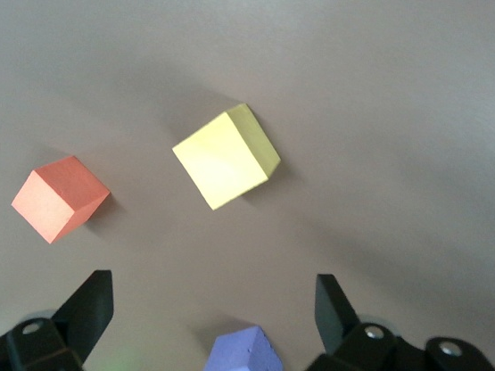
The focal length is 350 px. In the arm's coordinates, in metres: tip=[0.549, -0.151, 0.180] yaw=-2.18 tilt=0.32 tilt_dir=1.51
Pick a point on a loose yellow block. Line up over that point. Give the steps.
Loose yellow block: pixel (226, 157)
Going straight down, the gripper lands at: (277, 177)
Error right in the picture ≈ -0.032 m
Error up in the picture ≈ 0.034 m
Picture right, in the arm's axes = (cos(yaw), sin(yaw)) = (cos(-2.18), sin(-2.18)) = (-0.572, -0.820)
Picture up, in the arm's axes = (-sin(yaw), cos(yaw)) = (0.820, -0.572)
Move = error right × picture right + error up × picture up = -0.032 × (-0.572, -0.820) + 0.034 × (0.820, -0.572) = (0.046, 0.007) m
Goal = tip + move = (0.549, -0.151) + (0.046, 0.007) = (0.595, -0.144) m
Length of the move = √(0.046² + 0.007²) = 0.047 m
Lined up to begin with (within 0.02 m)? 0.047 ≥ 0.02, so no
